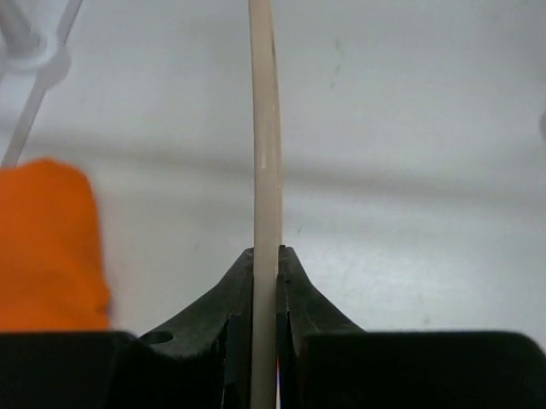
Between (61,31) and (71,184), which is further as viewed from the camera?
(61,31)

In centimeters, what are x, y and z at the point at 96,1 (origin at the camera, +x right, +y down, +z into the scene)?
(-19.2, -22.1, 45.9)

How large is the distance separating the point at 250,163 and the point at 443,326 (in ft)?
0.693

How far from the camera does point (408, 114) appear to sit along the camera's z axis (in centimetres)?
39.9

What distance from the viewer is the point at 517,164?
37.7 cm

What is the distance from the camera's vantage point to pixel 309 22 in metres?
0.444

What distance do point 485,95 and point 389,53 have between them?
4.07 inches

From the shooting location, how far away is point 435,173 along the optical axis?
0.375m

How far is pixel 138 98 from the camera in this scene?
0.411 meters

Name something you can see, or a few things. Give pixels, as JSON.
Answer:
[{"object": "thin beige clothes hanger", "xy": [262, 104]}]

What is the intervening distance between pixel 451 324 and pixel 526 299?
67 mm

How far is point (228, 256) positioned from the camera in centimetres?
35.1

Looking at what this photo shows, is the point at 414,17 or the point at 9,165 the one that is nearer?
the point at 9,165

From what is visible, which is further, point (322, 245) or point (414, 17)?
point (414, 17)

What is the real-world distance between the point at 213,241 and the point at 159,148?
0.343 ft

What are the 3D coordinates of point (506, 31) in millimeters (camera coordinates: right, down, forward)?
(247, -184, 436)

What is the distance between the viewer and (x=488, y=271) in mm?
341

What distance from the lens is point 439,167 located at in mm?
377
